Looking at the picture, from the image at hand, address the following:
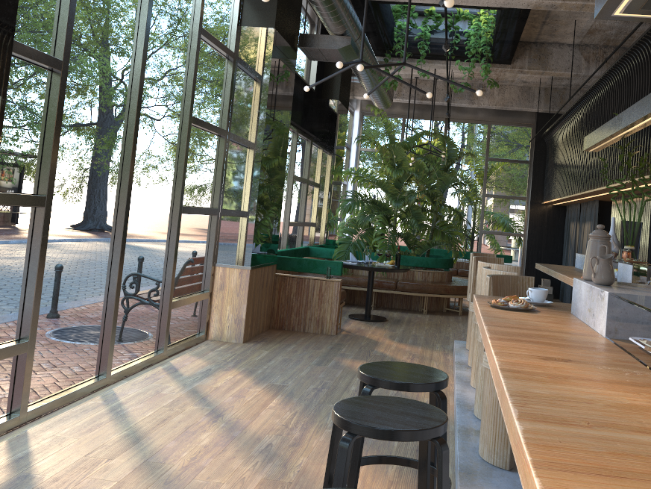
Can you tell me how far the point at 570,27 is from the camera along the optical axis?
363 inches

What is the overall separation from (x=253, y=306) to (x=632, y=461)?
634 cm

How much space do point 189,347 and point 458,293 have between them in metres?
4.87

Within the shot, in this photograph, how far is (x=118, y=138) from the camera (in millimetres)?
4914

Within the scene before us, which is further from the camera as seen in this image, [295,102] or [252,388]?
[295,102]

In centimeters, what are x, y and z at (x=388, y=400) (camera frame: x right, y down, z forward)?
(24, 58, 255)

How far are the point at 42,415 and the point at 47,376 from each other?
24cm

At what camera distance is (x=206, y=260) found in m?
6.96

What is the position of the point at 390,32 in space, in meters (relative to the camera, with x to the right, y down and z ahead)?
(0.94, -3.11, 9.47)

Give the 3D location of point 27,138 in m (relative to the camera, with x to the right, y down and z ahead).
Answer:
(-1.70, -0.61, 3.93)

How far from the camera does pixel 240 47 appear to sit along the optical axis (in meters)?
6.91

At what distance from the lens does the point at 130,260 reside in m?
5.34

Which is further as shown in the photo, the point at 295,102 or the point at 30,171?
the point at 295,102

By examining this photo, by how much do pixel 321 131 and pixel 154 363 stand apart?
5.86m

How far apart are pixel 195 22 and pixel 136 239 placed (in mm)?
2031

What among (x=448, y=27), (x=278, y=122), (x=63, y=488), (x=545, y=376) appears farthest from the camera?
(x=448, y=27)

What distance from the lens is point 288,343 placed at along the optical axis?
7.14 m

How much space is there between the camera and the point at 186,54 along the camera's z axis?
5.86 meters

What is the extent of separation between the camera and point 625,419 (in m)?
1.20

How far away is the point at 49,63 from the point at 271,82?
3.24 m

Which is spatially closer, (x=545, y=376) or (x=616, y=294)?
(x=545, y=376)

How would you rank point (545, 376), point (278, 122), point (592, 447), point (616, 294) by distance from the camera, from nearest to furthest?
point (592, 447), point (545, 376), point (616, 294), point (278, 122)

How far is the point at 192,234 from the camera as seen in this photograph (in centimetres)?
649
